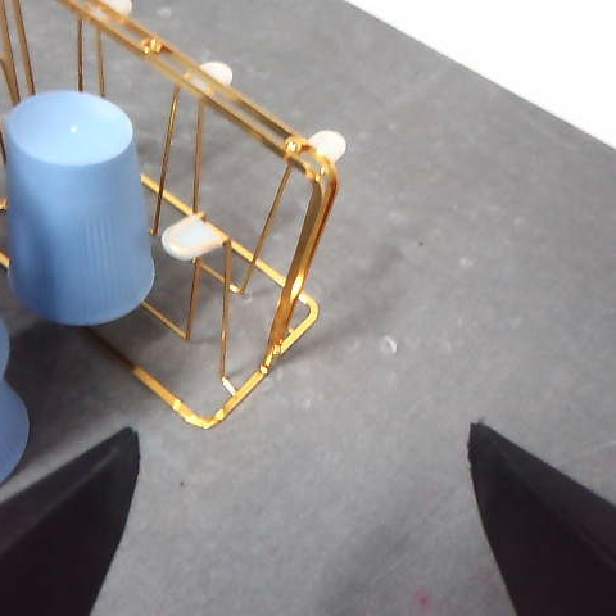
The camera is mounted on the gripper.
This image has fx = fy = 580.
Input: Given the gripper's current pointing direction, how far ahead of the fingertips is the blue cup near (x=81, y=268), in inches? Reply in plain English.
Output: The approach depth from the fingertips to the blue cup near (x=81, y=268) is about 7.4 inches.
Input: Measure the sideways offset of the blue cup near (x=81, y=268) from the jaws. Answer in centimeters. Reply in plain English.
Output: The side offset from the fingertips to the blue cup near (x=81, y=268) works out to 11.7 centimeters to the left.
